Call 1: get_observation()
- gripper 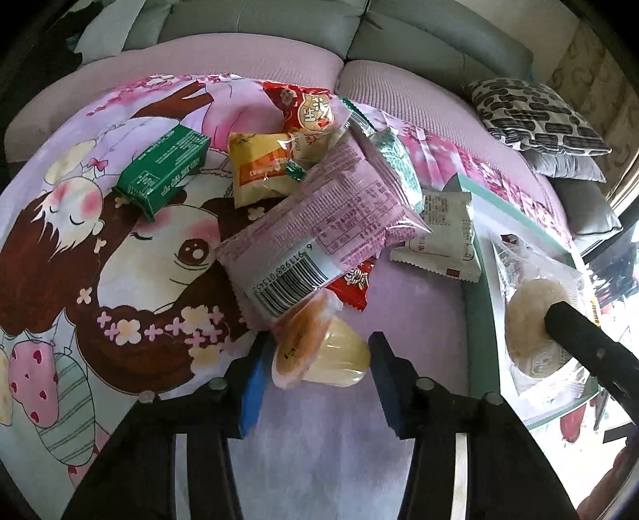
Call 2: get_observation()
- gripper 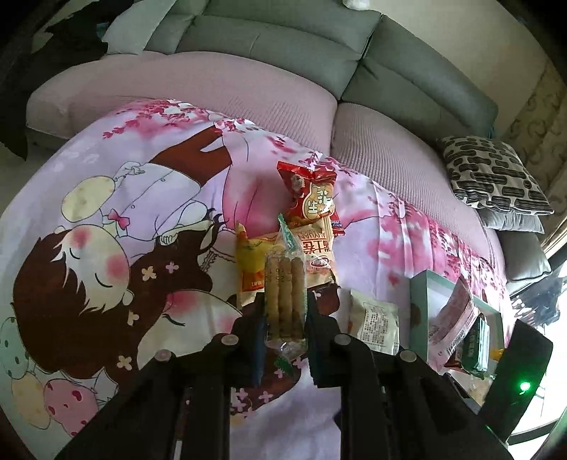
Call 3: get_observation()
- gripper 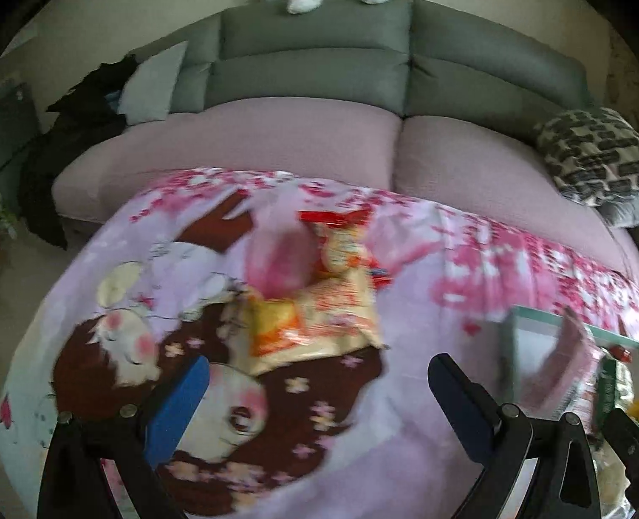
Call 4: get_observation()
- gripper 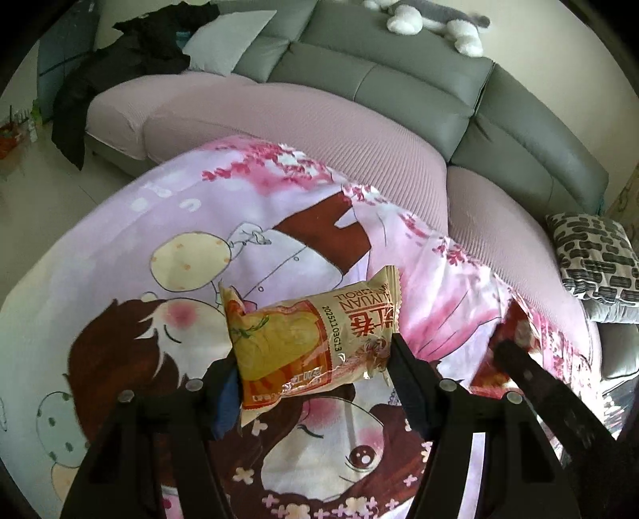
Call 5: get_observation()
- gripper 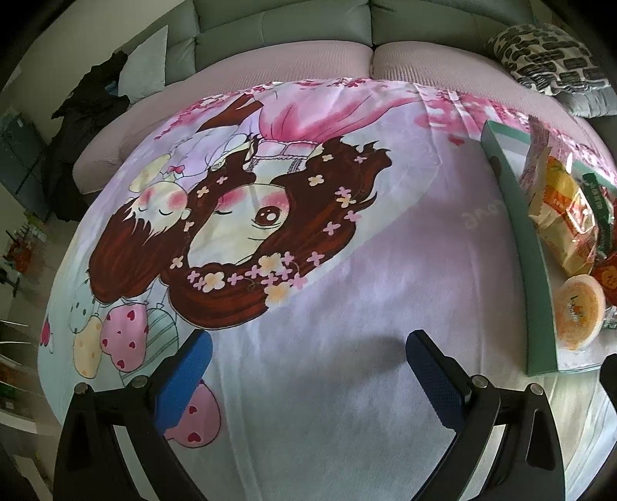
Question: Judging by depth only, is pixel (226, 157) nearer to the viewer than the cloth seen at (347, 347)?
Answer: no

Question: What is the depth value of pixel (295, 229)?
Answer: Pixel (295, 229) has a depth from the camera of 0.157 m.

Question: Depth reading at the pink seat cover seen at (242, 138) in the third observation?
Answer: The pink seat cover seen at (242, 138) in the third observation appears at a camera distance of 0.495 m.

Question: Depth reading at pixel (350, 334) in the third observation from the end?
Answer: Pixel (350, 334) in the third observation from the end has a depth from the camera of 0.173 m.

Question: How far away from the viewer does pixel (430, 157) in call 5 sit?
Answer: The distance from the camera to pixel (430, 157) in call 5 is 0.167 m.

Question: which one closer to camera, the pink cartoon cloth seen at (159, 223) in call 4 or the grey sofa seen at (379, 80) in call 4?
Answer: Depth-wise, of the pink cartoon cloth seen at (159, 223) in call 4 and the grey sofa seen at (379, 80) in call 4, the nearer is the pink cartoon cloth.

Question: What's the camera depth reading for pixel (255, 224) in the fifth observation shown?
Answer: The camera's distance to pixel (255, 224) in the fifth observation shown comes out to 0.165 m.

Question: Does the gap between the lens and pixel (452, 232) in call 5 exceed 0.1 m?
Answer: yes

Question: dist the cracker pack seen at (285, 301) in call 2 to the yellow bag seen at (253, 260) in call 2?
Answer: The real-world distance between the cracker pack seen at (285, 301) in call 2 and the yellow bag seen at (253, 260) in call 2 is approximately 0.062 m.

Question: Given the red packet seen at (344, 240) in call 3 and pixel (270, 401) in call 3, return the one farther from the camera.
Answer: Comparing the red packet seen at (344, 240) in call 3 with pixel (270, 401) in call 3, the object at greater depth is the red packet seen at (344, 240) in call 3.

